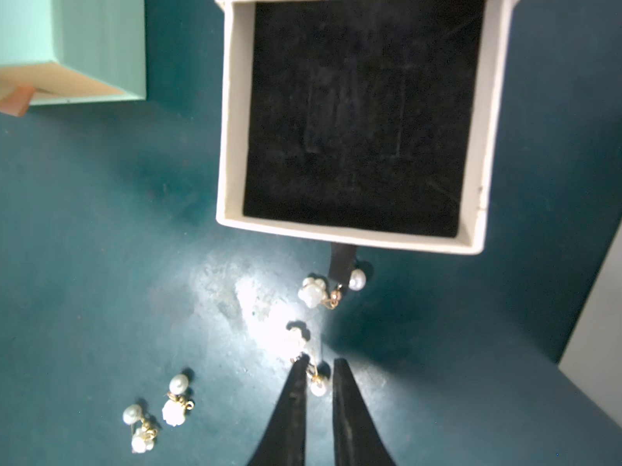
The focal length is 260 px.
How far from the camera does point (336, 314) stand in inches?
4.48

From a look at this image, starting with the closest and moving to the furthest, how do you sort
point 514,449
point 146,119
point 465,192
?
point 465,192 < point 514,449 < point 146,119

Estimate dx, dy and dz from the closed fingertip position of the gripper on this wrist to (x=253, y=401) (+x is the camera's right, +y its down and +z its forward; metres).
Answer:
(-0.028, 0.026, 0.030)

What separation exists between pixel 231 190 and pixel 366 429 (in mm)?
74

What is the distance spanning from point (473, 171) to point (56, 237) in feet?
0.671

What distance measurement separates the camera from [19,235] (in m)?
0.153

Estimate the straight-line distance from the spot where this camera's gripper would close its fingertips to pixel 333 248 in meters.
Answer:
0.047

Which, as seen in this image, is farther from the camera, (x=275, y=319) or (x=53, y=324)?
(x=53, y=324)

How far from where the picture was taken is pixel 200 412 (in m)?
0.133

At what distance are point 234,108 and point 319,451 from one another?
13.7 cm

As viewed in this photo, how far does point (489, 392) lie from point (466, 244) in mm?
67

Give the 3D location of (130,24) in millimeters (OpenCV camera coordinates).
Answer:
(-80, -86, 114)

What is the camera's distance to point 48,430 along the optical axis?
0.157m

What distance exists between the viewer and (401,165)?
0.283 ft

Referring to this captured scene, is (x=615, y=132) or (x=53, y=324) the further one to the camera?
(x=53, y=324)

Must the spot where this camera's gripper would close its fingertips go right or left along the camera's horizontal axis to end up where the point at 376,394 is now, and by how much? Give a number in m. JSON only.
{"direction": "right", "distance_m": 0.028}

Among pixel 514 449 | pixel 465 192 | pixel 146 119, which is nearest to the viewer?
pixel 465 192

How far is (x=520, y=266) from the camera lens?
3.84 inches

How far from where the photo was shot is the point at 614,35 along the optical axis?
8.7cm

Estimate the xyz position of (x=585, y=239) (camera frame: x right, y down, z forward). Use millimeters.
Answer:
(97, 2, 93)

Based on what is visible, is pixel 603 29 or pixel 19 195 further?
pixel 19 195

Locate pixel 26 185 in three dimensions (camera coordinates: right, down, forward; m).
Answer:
(-0.164, -0.025, 0.149)

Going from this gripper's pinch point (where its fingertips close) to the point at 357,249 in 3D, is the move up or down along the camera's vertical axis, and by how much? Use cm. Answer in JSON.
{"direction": "up", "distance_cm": 4.3}

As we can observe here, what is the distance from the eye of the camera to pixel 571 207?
0.093m

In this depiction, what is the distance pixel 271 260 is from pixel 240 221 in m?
0.038

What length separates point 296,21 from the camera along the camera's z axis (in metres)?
0.088

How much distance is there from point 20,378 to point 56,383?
2.9 cm
